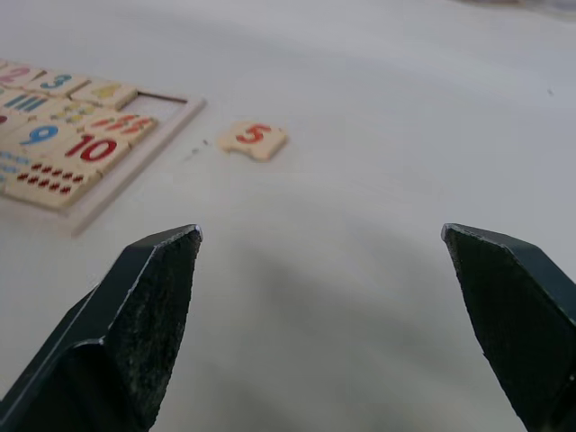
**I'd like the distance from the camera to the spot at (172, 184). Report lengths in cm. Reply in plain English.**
The depth is 18.2 centimeters.

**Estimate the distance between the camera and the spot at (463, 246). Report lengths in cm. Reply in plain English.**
Around 9.0 centimeters.

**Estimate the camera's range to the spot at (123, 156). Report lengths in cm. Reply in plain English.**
It's about 19.5 centimeters away.

